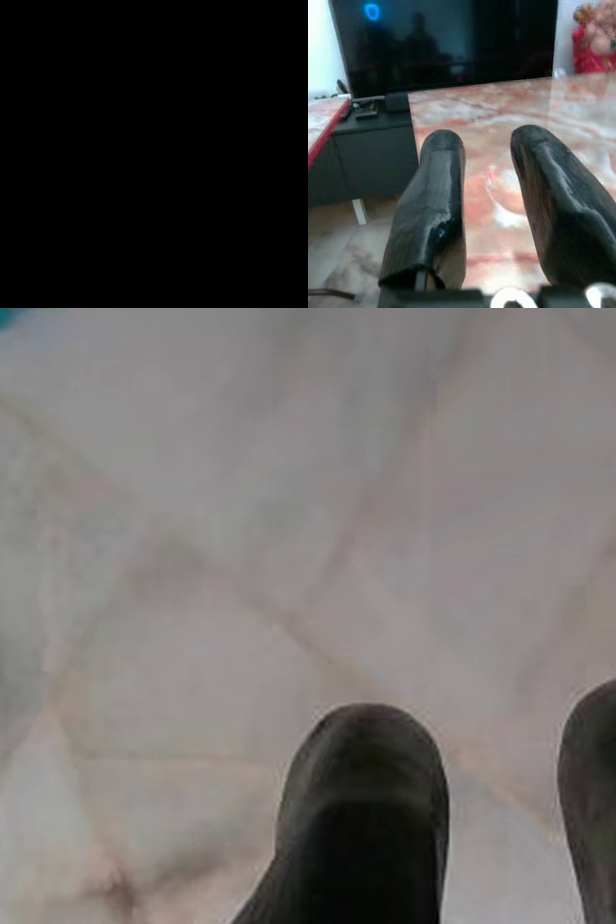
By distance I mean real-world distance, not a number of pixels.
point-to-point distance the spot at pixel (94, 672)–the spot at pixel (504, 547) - 28.5 cm
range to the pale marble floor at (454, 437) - 62.4 cm
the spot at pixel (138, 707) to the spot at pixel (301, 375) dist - 24.0 cm
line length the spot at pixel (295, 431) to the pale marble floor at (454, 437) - 10.1 cm
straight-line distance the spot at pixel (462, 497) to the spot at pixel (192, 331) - 20.2 cm
